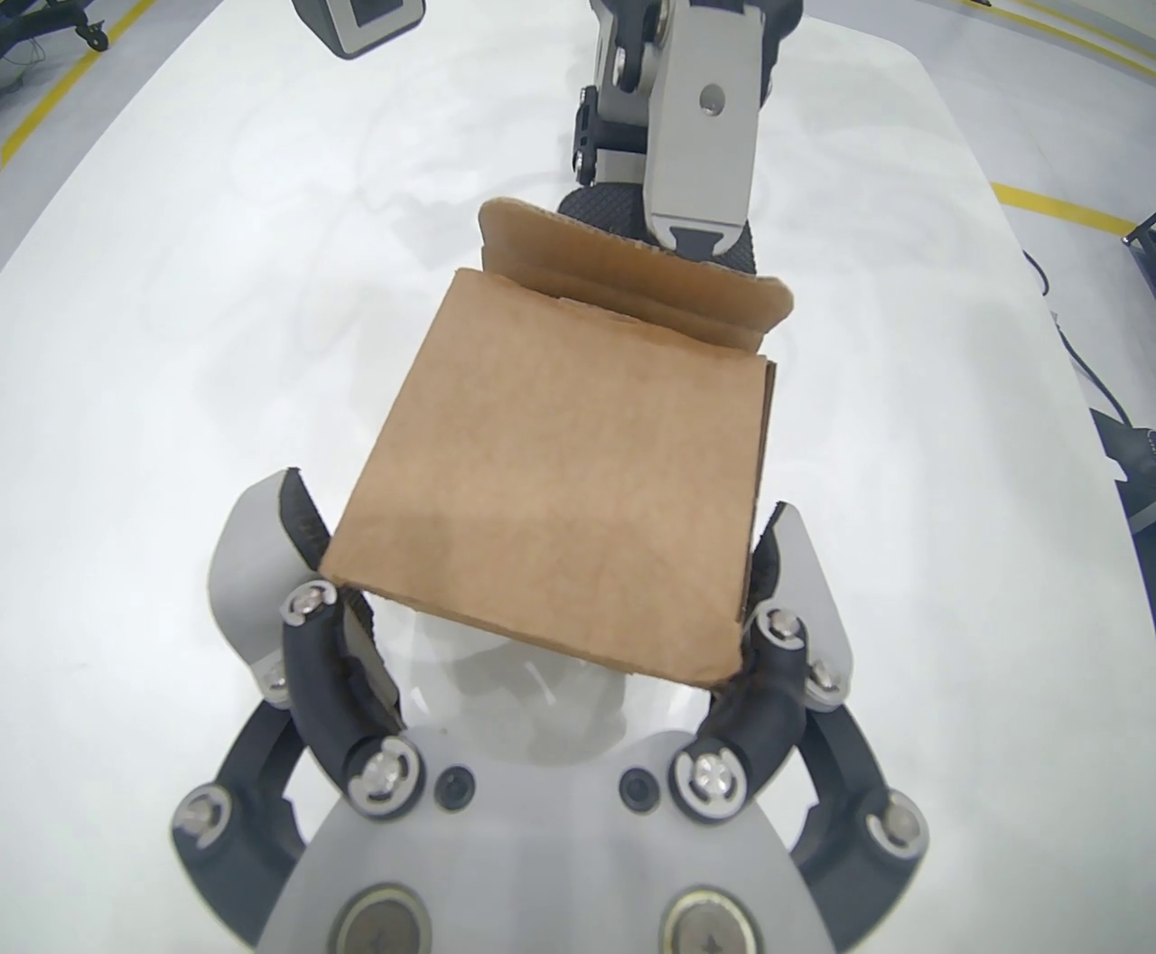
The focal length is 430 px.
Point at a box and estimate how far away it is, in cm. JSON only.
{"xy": [560, 470], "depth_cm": 9.2}
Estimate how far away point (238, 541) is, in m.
0.08
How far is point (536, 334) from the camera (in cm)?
10.5
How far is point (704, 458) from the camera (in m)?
0.10
